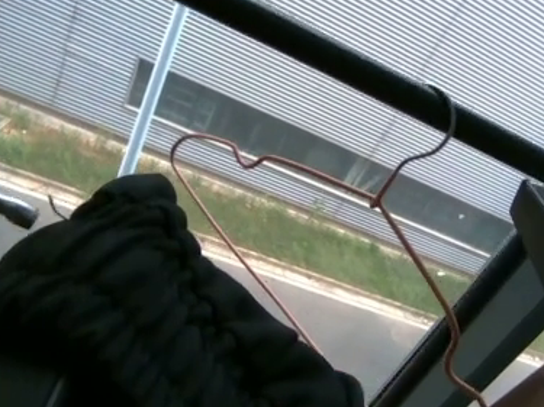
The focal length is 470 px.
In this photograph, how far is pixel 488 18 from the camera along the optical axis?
715mm

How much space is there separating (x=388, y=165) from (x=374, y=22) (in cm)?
24.8

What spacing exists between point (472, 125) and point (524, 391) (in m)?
0.78

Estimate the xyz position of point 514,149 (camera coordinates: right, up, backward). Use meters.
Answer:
(0.147, 0.033, -0.275)

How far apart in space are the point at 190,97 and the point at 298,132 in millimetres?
184

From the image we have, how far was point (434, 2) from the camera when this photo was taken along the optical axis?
0.70 m

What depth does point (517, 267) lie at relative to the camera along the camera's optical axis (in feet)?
2.80

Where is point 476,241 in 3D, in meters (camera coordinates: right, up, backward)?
(0.407, -0.075, -0.905)

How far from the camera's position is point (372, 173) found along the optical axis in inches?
33.14

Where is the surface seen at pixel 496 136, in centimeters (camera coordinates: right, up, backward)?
(13.4, 4.0, -27.1)

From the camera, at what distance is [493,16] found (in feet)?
2.34

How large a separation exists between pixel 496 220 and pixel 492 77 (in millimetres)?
283

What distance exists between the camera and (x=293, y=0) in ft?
2.31

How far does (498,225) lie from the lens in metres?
0.89

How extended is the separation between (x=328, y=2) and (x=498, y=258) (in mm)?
578

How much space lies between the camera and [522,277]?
831 mm

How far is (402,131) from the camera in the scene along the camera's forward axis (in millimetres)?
803
